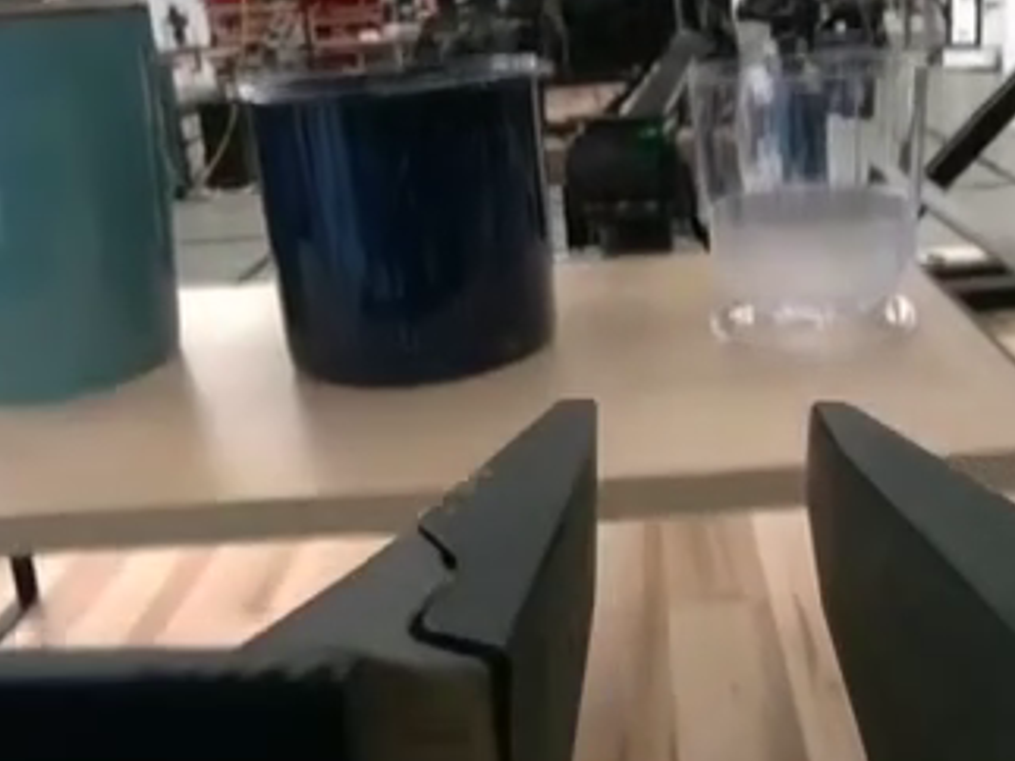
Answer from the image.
From the camera's view, can you rule out the large mug seen at (x=7, y=190) being to the right of the dark mug seen at (x=400, y=221)?
yes

When passing the large mug seen at (x=7, y=190) over to the dark mug seen at (x=400, y=221), does the object travel leftward in the photo?
no

